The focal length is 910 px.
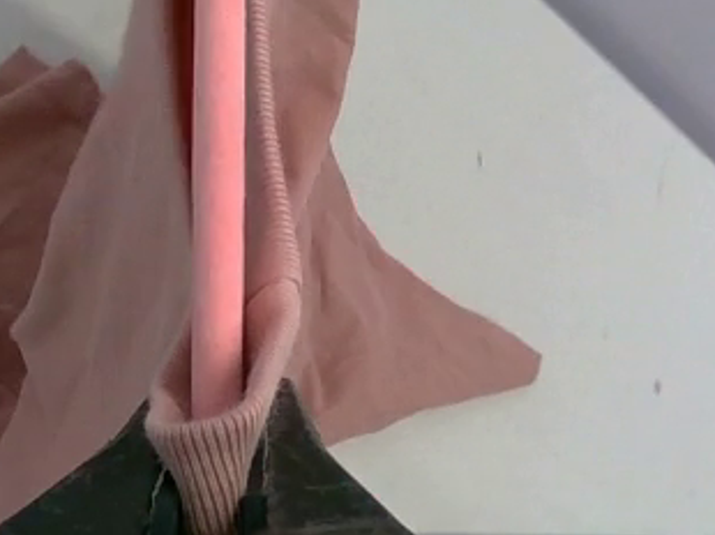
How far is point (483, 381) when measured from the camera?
575 millimetres

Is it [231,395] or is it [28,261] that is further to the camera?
[28,261]

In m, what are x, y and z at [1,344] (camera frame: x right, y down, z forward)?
(-0.168, 0.036, 0.411)

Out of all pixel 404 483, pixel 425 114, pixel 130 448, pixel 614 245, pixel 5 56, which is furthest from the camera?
pixel 614 245

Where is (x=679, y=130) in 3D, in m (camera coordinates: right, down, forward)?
(0.261, -0.112, 0.772)

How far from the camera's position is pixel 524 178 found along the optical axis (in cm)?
65.9

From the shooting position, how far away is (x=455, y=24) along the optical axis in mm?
672

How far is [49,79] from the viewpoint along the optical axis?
473 mm

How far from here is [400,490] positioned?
0.53 meters

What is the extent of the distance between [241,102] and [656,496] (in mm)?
588

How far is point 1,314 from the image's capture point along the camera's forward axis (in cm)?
41.7

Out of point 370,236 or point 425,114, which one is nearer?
point 370,236

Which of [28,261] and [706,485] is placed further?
[706,485]

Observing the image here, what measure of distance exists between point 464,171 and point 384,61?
93mm

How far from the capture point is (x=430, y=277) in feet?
1.93

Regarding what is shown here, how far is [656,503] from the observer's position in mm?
629

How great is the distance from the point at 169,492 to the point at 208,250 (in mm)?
31

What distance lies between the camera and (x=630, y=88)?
75.3 cm

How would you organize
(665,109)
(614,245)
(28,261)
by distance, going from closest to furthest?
(28,261)
(614,245)
(665,109)

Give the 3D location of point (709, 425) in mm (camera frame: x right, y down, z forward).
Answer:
(253, 115, 679)

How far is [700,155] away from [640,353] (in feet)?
0.66

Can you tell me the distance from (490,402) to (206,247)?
1.613 feet

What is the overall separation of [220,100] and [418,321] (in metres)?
0.44
